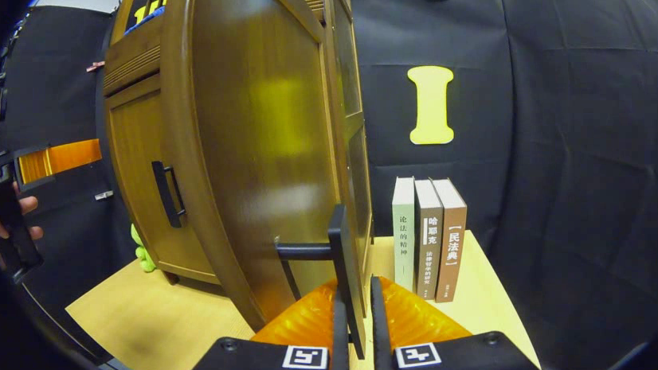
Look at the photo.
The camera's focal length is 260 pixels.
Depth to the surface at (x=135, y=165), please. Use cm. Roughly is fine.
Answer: 43cm
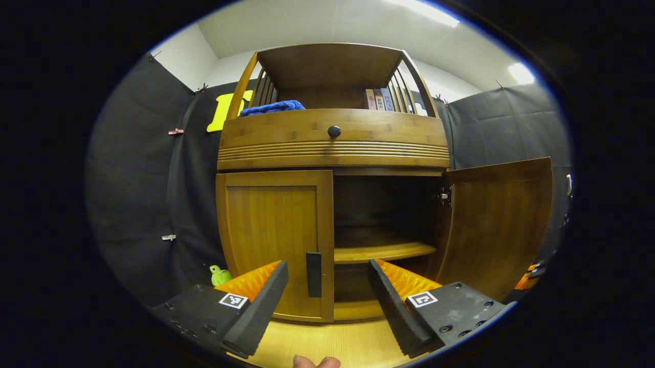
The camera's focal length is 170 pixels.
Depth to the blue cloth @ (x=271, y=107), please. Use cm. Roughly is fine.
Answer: 37cm
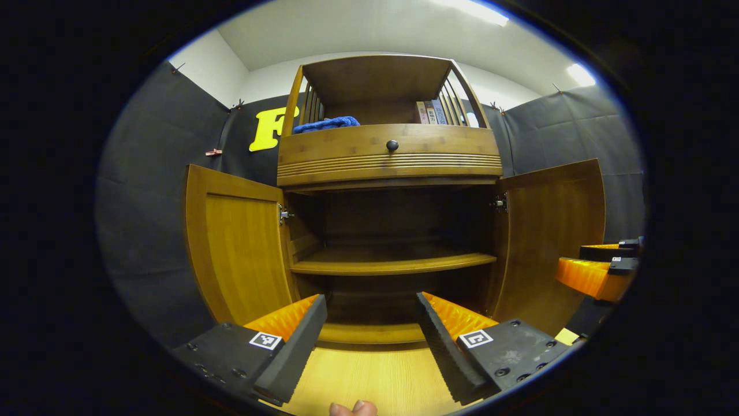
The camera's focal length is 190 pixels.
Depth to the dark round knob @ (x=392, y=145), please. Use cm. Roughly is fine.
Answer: 37cm
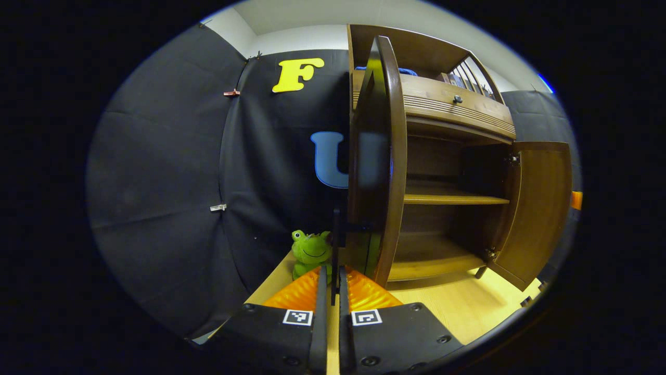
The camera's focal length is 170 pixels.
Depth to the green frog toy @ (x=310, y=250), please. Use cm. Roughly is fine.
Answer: 51cm
